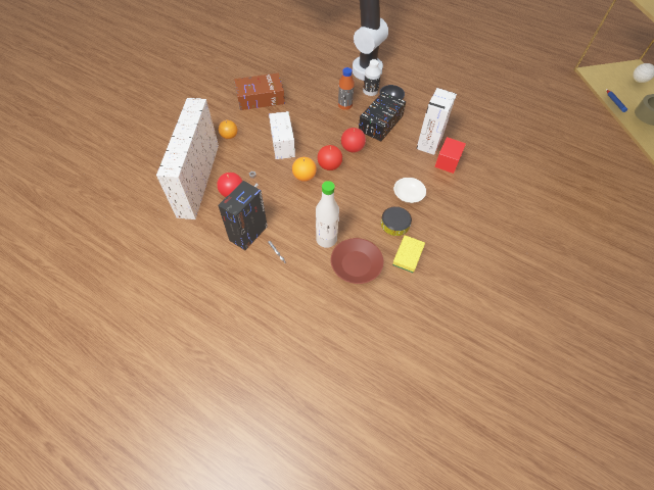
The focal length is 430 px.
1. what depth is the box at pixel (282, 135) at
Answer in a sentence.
Its depth is about 1.33 m.
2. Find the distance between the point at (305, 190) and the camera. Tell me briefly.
About 1.31 m.
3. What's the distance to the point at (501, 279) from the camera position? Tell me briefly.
1.16 m from the camera.
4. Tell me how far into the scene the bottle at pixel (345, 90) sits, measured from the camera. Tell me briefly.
1.44 m or so.
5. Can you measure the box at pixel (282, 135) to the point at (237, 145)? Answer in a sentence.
I'd say 0.18 m.
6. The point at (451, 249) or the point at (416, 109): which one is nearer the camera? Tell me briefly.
Looks like the point at (451, 249).
